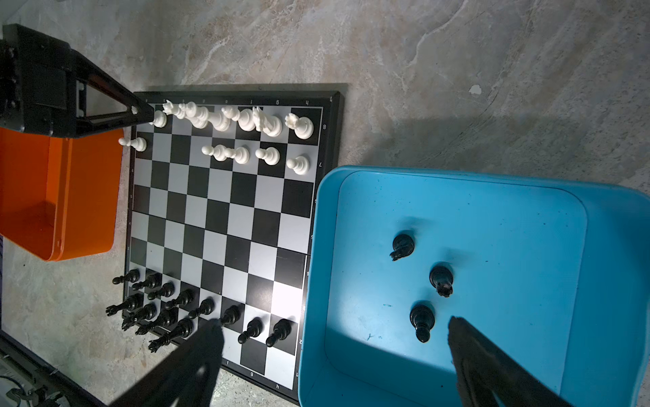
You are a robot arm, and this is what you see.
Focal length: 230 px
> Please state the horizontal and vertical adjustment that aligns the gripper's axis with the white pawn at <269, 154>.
Left 5.8 centimeters / up 2.7 centimeters
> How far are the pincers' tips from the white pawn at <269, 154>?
About 16.2 centimeters
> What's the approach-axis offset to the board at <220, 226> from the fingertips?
About 15.1 centimeters
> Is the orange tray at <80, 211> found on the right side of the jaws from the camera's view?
No
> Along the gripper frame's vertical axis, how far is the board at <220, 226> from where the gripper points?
Down 4.9 centimeters
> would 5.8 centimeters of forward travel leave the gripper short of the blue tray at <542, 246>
Yes
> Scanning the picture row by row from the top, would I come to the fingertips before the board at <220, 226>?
No
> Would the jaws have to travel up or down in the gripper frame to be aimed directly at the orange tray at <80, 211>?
Down
